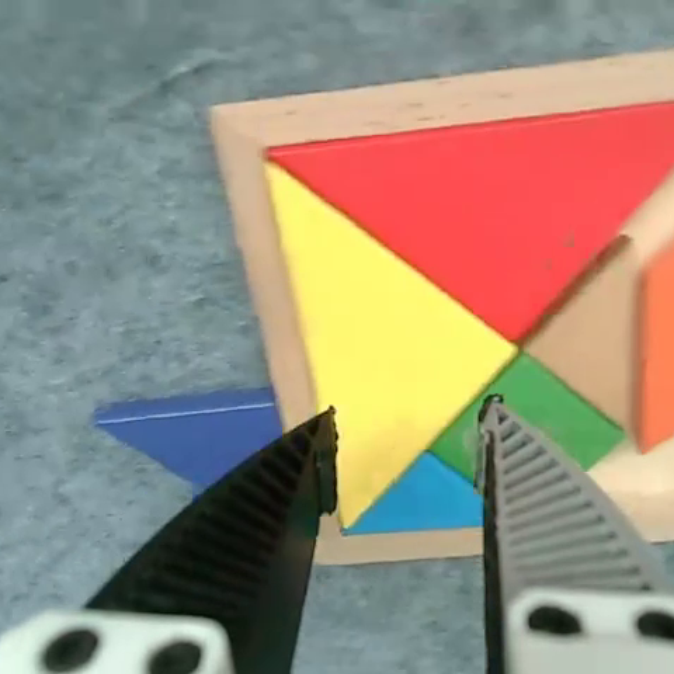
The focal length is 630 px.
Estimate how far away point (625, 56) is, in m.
0.13
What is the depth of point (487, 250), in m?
0.14
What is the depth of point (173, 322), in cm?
15.6
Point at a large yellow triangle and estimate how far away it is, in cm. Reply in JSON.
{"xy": [398, 357], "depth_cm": 14.8}
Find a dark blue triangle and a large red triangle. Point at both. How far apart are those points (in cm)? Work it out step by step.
Dark blue triangle: pixel (198, 435), depth: about 15.8 cm
Large red triangle: pixel (501, 209), depth: about 13.5 cm
Gap across the image: about 8.8 cm
Depth gap = 15.8 - 13.5 = 2.3 cm
Distance = sqrt(gap across the image^2 + depth gap^2) = sqrt(8.8^2 + 2.3^2) = 9.1 cm
